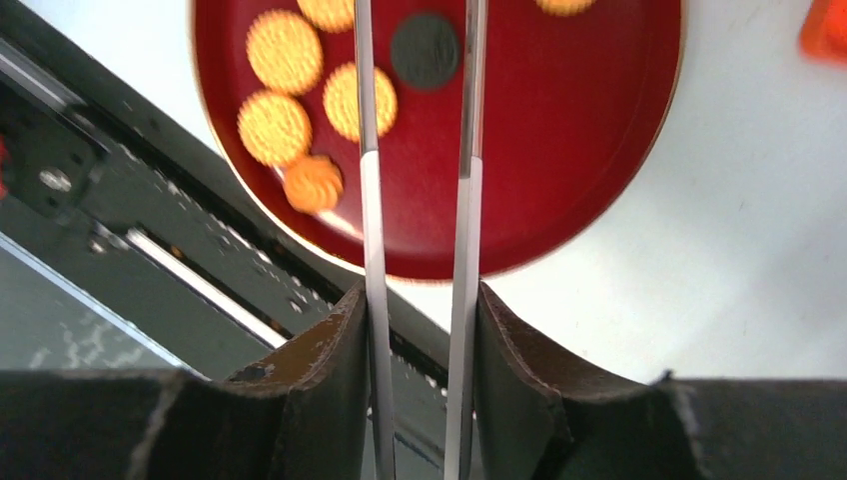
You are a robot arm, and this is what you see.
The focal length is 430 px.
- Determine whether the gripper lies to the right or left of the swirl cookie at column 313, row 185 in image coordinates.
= right
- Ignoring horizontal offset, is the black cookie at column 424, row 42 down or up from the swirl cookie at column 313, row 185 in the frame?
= up
